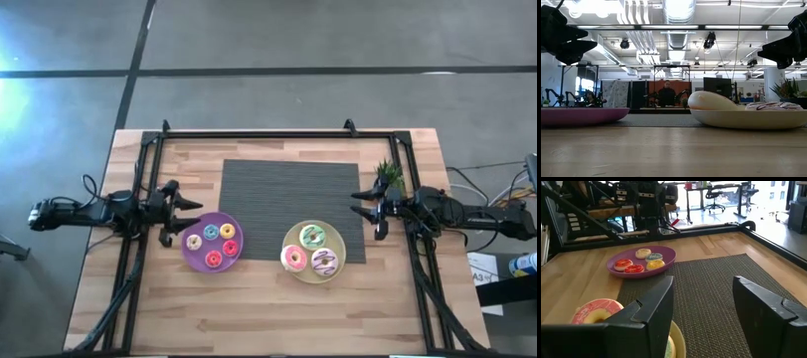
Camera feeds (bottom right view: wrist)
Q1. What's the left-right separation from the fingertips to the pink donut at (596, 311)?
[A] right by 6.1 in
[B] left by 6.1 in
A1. B

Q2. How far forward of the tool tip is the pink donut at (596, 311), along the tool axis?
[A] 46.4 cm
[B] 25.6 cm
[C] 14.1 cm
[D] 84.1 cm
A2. C

